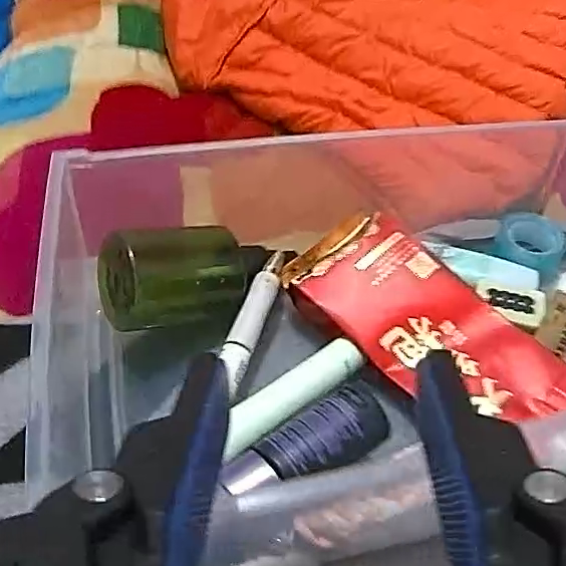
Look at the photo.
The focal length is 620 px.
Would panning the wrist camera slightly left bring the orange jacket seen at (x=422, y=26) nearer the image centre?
no

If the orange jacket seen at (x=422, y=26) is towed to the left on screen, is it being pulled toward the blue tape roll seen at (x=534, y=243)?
no

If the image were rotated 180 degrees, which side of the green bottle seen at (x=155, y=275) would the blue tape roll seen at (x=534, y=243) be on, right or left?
left

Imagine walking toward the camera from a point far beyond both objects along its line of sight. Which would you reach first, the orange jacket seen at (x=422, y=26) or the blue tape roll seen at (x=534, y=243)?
the orange jacket

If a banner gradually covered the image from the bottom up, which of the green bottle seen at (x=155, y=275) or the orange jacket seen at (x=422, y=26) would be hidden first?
the green bottle

